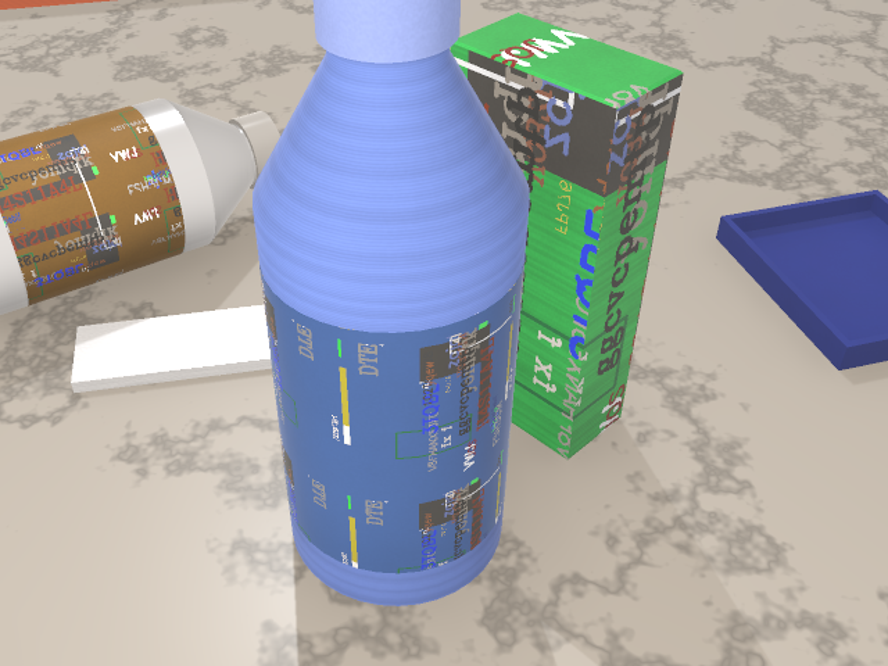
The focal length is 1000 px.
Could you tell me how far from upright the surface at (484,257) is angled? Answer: 1°
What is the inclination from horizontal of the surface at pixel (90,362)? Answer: 0°
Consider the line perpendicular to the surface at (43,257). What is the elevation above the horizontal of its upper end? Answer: 3°
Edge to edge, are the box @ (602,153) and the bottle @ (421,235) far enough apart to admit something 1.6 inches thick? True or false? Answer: false
